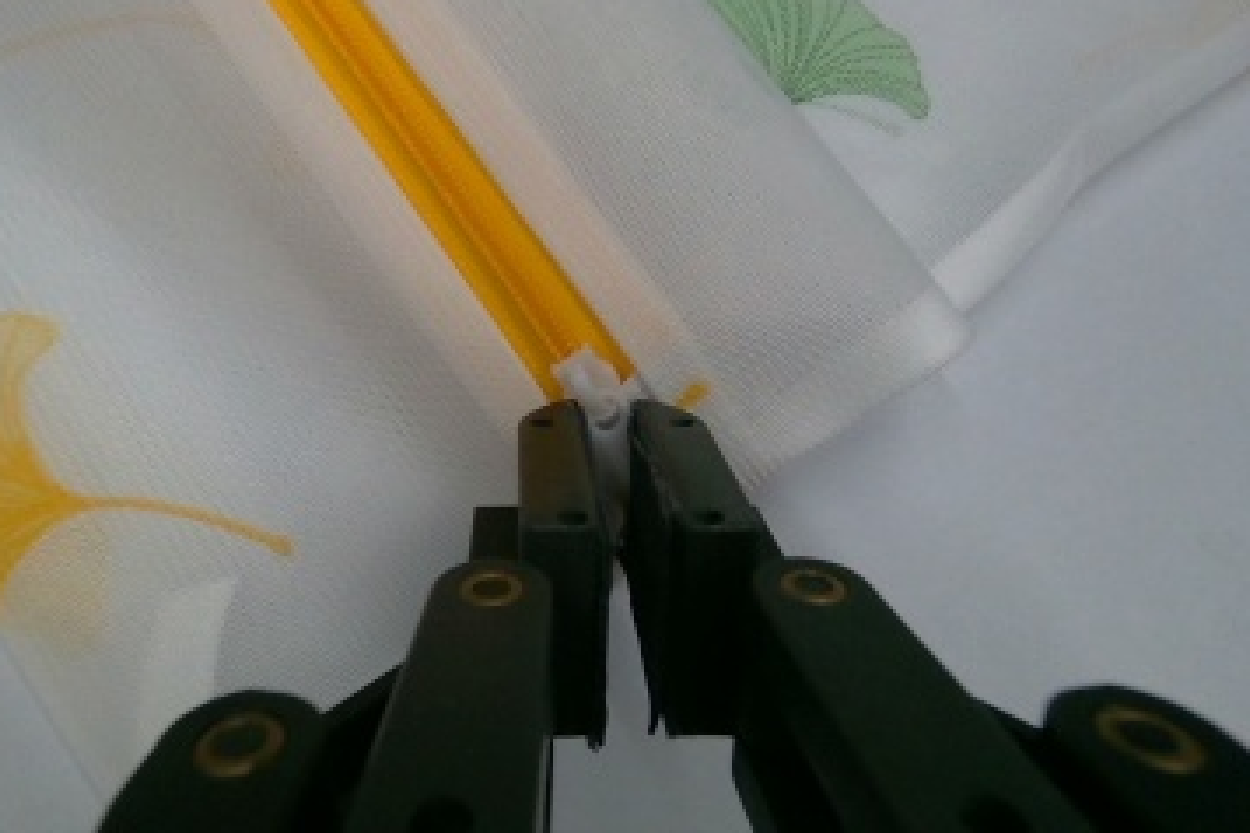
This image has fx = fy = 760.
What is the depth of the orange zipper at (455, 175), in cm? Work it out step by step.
Physical size ~ 1.2 cm
Edge pixels: (413, 207), (481, 157)
Size in pixels = sqrt((481 - 413)**2 + (207 - 157)**2) = 84 px
Distance from the camera = focal length * physical size / size in pixels = 760 * 1.2 / 84 = 10.9 cm
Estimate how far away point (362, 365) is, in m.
0.109
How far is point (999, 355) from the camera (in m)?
0.147
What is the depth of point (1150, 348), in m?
0.156
